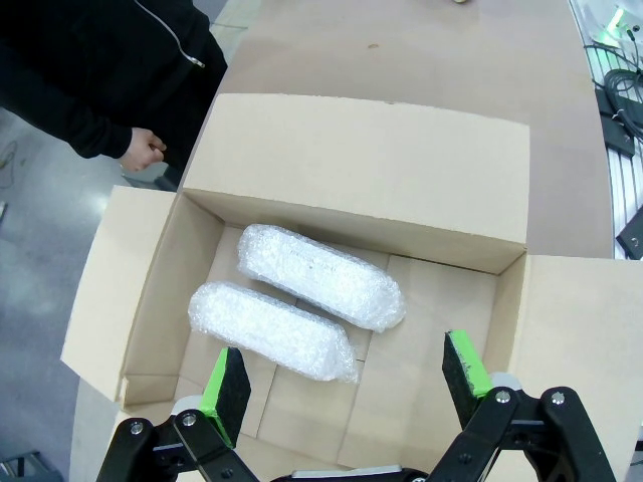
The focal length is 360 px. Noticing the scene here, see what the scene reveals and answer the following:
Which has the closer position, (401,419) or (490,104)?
(401,419)

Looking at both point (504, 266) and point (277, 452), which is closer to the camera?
point (504, 266)

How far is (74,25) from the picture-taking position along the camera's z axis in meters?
0.424

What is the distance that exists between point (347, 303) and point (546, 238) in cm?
25.6

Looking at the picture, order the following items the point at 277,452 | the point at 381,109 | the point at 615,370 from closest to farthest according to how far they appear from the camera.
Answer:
the point at 615,370 → the point at 381,109 → the point at 277,452

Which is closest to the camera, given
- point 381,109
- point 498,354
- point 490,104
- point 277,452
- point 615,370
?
point 615,370

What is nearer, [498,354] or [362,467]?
[498,354]

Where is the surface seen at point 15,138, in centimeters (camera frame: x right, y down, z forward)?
(-268.0, -94.0, 227.4)

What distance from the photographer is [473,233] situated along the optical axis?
0.287 meters

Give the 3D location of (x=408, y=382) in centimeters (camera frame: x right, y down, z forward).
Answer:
(9.2, 14.4, 35.7)

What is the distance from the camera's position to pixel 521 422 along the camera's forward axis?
0.270 ft

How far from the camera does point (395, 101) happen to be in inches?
18.33

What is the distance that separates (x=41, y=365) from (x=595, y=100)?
8.106ft

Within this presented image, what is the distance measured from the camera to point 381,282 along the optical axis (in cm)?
31.5

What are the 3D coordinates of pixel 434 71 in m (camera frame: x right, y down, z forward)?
(0.164, -0.250, 0.466)

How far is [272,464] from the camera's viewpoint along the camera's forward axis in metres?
0.342

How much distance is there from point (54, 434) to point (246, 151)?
2.076 metres

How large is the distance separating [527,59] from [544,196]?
0.233 metres

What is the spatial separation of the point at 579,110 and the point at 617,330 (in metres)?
0.349

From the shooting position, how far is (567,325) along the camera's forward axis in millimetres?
240

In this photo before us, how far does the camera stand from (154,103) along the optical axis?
62.3 cm

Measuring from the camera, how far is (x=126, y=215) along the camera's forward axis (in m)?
0.379

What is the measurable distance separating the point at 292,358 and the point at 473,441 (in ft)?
0.854
